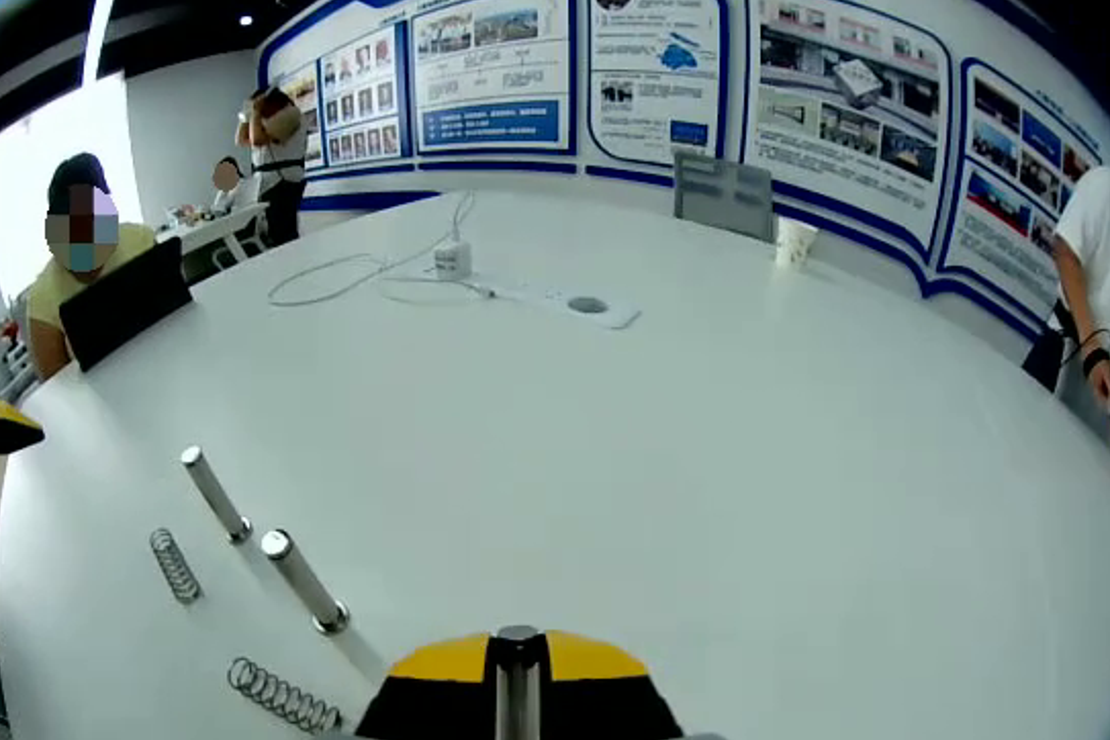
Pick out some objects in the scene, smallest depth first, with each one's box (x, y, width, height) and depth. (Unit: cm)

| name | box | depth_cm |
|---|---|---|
| metal coil spring | [227, 656, 114, 78] | 12.2 |
| metal coil spring | [149, 527, 53, 78] | 16.1 |
| white power strip | [472, 278, 168, 51] | 39.2 |
| white power adapter | [433, 239, 39, 41] | 44.3 |
| white paper cup | [775, 217, 43, 51] | 54.1 |
| gray mesh chair | [675, 151, 100, 92] | 138.5 |

